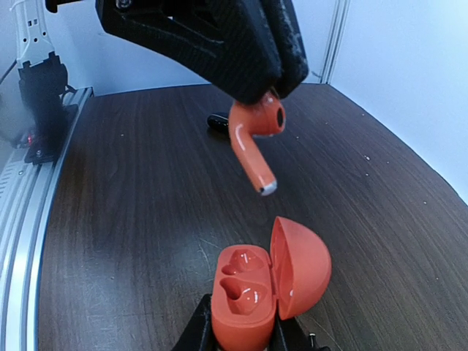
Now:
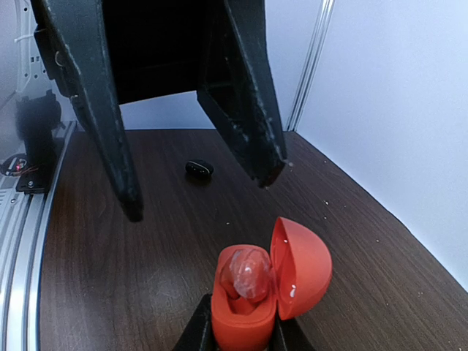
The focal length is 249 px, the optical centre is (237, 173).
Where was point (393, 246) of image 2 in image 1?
[440, 210]
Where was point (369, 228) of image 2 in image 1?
[415, 188]
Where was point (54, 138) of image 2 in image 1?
[66, 105]
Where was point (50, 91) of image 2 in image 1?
[52, 52]
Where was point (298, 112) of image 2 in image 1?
[331, 62]
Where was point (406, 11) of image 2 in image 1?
out of view
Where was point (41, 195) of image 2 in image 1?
[50, 164]
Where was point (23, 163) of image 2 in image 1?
[35, 134]
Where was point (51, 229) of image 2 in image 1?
[57, 198]
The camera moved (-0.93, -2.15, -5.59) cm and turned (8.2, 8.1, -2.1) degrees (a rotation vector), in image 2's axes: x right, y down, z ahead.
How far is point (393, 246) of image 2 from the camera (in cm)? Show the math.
Match in image 1: (440, 210)
Lens distortion: too large to triangulate
Depth by eye ~ 42.6 cm
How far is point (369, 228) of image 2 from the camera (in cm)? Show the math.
Match in image 1: (415, 188)
Lens distortion: too large to triangulate
Depth by eye ~ 46.3 cm
